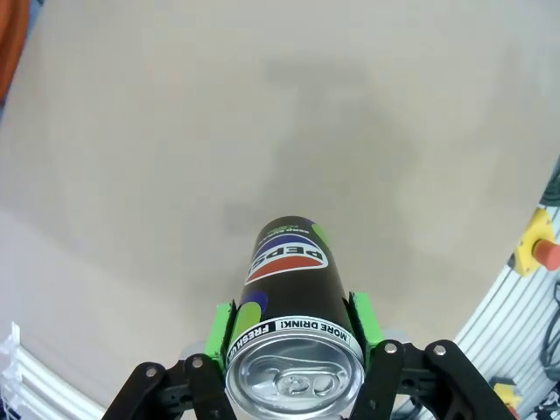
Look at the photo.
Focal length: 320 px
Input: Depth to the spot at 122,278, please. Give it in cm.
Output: 30.3
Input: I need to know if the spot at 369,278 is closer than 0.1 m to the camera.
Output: No.
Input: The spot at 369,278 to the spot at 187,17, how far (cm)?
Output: 29.8
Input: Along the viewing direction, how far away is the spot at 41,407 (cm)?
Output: 38.4
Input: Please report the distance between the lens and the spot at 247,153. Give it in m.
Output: 0.265
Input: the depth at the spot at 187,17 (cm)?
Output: 23.4
